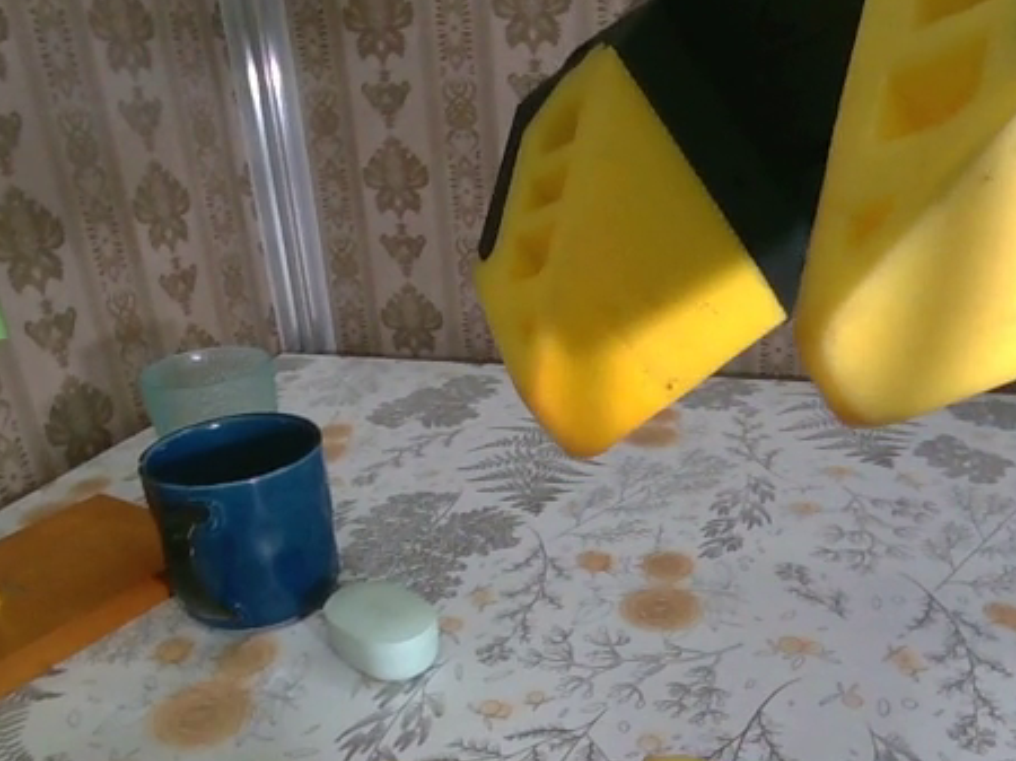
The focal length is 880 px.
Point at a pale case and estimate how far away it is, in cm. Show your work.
Pixel: (380, 628)
Edges: (328, 631), (439, 631)
Apparent size = 439 - 328 = 111 px
Physical size ≈ 5.1 cm
Distance = focal length × physical size / apparent size = 880 × 5.1 / 111 = 40.4 cm
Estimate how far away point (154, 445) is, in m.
0.445
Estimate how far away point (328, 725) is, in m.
0.375
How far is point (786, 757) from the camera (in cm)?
34.0
